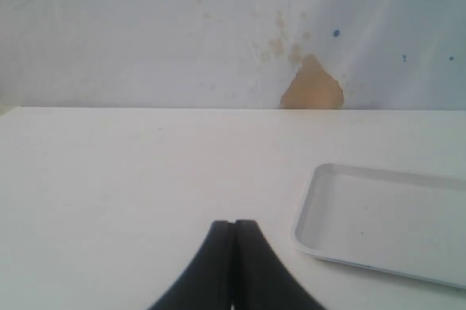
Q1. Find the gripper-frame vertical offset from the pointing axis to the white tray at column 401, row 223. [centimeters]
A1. It's 16.3 centimeters down.

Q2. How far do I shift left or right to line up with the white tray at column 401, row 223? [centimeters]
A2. Maybe 18.5 centimeters right.

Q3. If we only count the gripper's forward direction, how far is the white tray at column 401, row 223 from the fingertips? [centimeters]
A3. I'd say 26.4 centimeters.

